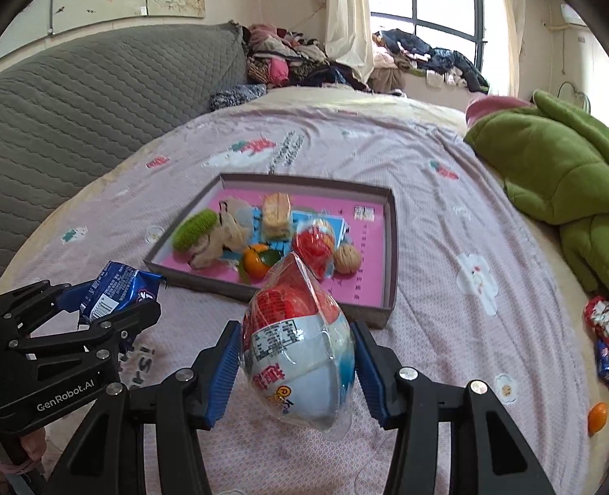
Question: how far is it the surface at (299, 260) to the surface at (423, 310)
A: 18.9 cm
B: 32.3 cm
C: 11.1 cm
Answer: A: 18.9 cm

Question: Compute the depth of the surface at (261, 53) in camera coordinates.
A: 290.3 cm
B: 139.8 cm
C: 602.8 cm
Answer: B: 139.8 cm

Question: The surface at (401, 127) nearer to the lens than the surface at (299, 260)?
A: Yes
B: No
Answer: B: No

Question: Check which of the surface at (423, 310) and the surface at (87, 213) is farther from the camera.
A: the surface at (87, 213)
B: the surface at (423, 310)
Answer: A: the surface at (87, 213)

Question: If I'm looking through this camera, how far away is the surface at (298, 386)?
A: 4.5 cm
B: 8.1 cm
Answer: B: 8.1 cm

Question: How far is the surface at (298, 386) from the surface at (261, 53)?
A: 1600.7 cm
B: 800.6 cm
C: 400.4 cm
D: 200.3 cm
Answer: D: 200.3 cm

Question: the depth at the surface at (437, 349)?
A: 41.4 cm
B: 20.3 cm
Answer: B: 20.3 cm

